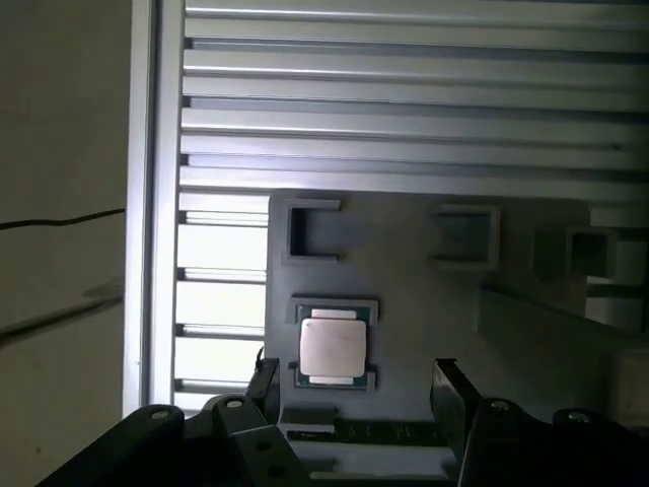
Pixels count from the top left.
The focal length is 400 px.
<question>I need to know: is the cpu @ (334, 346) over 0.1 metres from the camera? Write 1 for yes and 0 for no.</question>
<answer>1</answer>
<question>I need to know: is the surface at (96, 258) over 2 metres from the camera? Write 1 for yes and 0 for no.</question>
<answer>0</answer>
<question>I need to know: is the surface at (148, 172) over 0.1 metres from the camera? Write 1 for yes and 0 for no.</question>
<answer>1</answer>
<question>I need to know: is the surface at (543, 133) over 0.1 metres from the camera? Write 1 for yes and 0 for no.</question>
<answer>1</answer>
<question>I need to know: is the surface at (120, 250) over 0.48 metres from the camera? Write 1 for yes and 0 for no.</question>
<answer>1</answer>
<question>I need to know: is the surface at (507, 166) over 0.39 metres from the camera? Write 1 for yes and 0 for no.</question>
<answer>0</answer>
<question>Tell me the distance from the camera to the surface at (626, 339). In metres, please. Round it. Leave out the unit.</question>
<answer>0.14</answer>
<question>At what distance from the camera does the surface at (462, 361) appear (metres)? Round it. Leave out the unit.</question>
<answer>0.27</answer>
